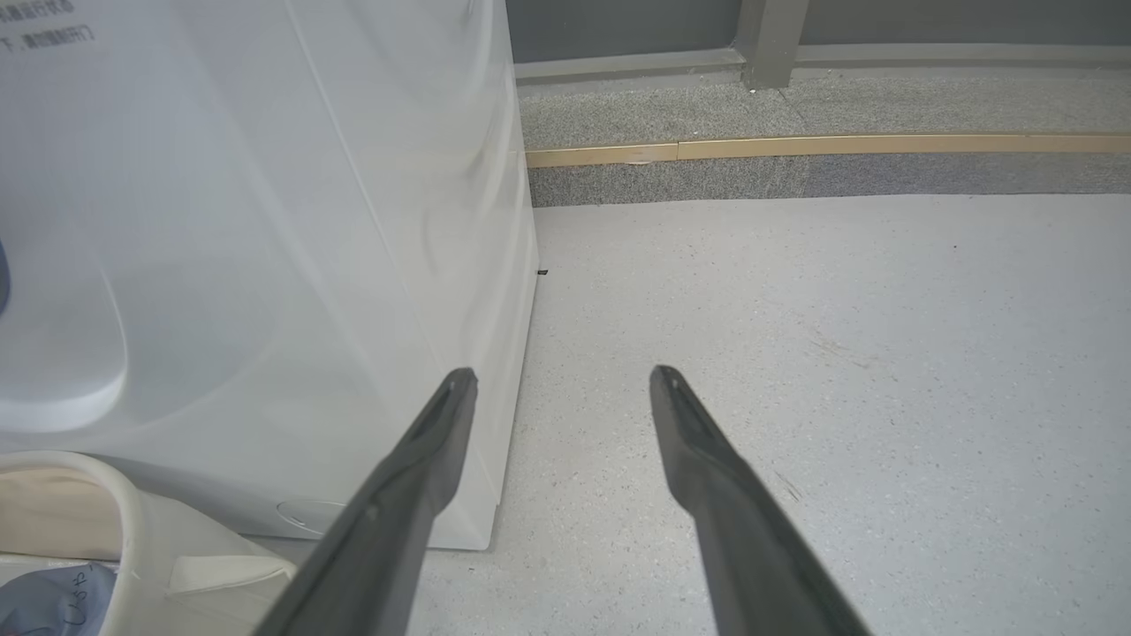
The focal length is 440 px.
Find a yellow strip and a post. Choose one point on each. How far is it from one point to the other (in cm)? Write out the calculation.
Yellow strip: pixel (999, 142), depth ~ 70.6 cm
Post: pixel (760, 36), depth ~ 82.1 cm
Gap across the image ~ 44.0 cm
Depth gap = 82.1 - 70.6 = 11.5 cm
Total distance = sqrt(gap across the image**2 + depth gap**2) = sqrt(44.0**2 + 11.5**2) = 45.5 cm
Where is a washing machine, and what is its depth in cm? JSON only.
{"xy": [269, 244], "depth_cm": 14.6}
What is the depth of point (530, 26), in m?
0.898
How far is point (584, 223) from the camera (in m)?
0.802
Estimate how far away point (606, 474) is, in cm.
46.3
